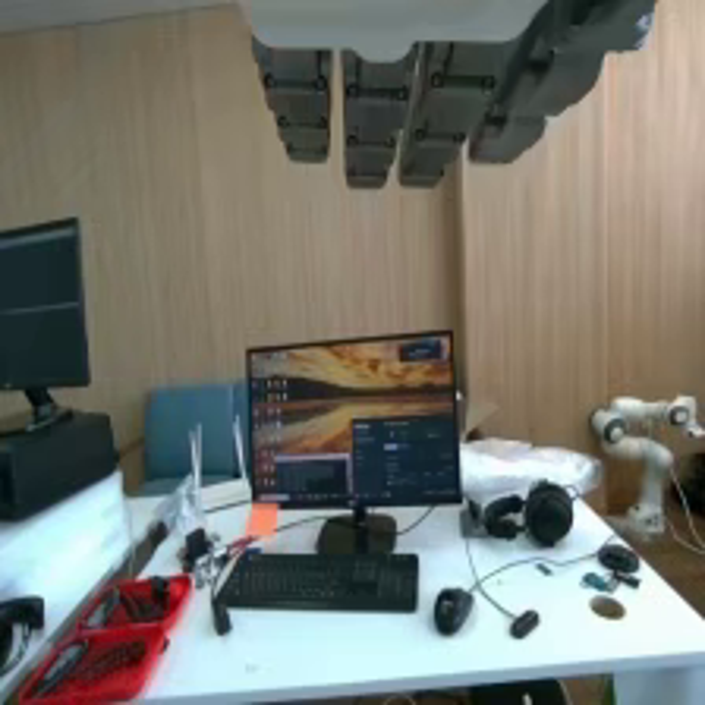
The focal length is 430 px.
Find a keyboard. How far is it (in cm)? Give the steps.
Location: (269, 580)
Opposite edges: (225, 583), (417, 583)
Apparent size = 417 - 225 = 192 px
Real size ≈ 42.5 cm
Depth = focal length × real size / apparent size = 430 × 42.5 / 192 = 95.2 cm
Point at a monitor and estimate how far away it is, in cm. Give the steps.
Location: (369, 423)
Opposite edges: (252, 438), (456, 422)
Apparent size = √((456 - 252)² + (438 - 422)²) = 205 px
Real size ≈ 51.5 cm
Depth = focal length × real size / apparent size = 430 × 51.5 / 205 = 108.0 cm
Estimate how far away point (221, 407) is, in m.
2.420
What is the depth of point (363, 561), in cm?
98.4
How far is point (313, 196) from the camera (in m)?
2.622
